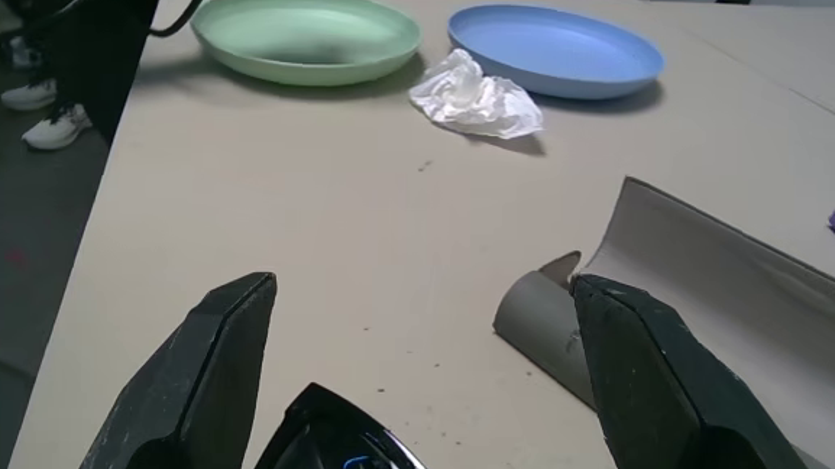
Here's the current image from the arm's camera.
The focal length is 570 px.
Q: Distance from the tissue at (463, 100) to the blue plate at (553, 52)? Give it in centimetres. A rough figure will do.
A: 18
Q: How wide should I open the fingers to get around the tissue at (463, 100)? Give it in centimetres. A rough figure will do.
A: 5
Q: What depth does the camera see the green plate at (287, 38) at? Give it in centimetres. A rough figure will do.
A: 49
Q: Out of the tissue at (463, 100) and the blue plate at (553, 52), which is closer in?
A: tissue
